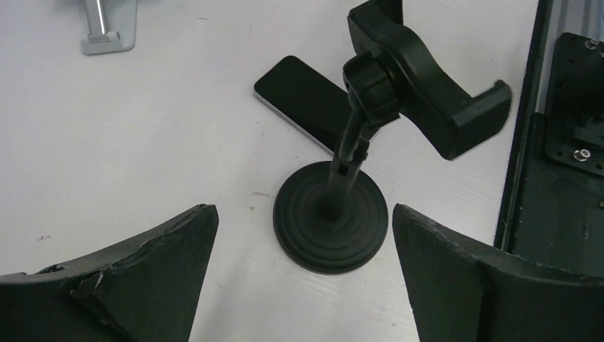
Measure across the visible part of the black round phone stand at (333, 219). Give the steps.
Actual size: about 10.9 cm
Edge pixels: (275, 203), (385, 235)
Apparent size = sqrt((385 - 275)^2 + (235 - 203)^2) = 115 px
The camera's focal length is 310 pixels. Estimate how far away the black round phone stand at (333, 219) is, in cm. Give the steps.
Depth = focal length * actual size / apparent size = 310 * 10.9 / 115 = 29.4 cm
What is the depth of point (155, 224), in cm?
30.4
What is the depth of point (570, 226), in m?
0.30
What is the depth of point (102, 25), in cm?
36.8
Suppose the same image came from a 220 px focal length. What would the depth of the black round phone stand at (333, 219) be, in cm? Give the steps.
Depth = focal length * actual size / apparent size = 220 * 10.9 / 115 = 20.9 cm
